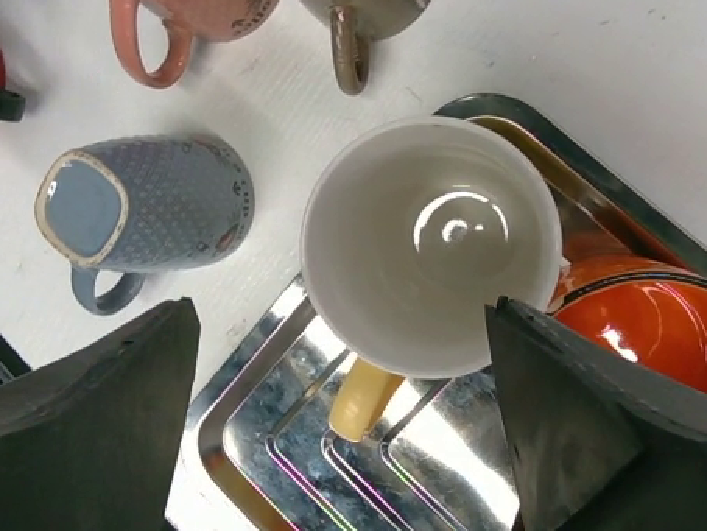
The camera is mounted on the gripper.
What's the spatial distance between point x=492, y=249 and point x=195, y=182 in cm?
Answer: About 13.5 cm.
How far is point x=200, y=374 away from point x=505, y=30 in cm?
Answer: About 23.3 cm.
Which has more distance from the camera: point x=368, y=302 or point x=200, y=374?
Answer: Point x=200, y=374.
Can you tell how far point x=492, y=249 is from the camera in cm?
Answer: About 27.0 cm.
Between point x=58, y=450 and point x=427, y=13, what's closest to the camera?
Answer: Point x=58, y=450.
